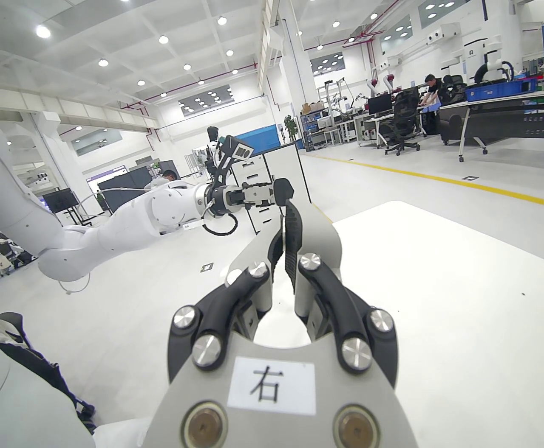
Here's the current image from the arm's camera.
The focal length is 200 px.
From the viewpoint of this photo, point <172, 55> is 416.3 centimetres away.
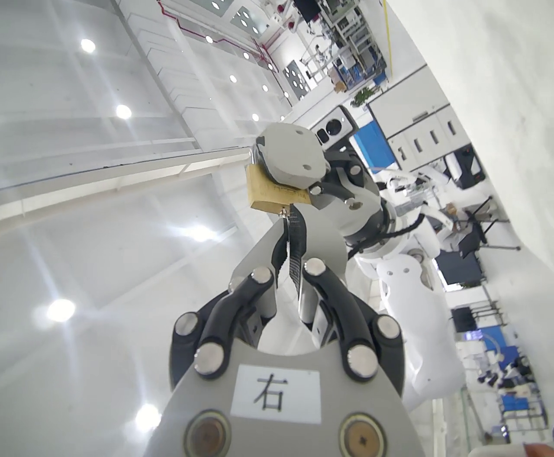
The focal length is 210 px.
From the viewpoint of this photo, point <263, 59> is 585.4 centimetres away.
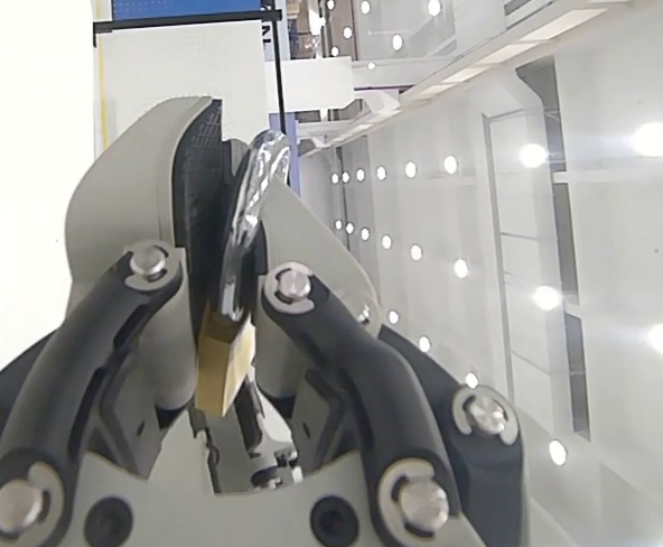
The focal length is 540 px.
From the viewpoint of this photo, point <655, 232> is 413.2 centimetres away.
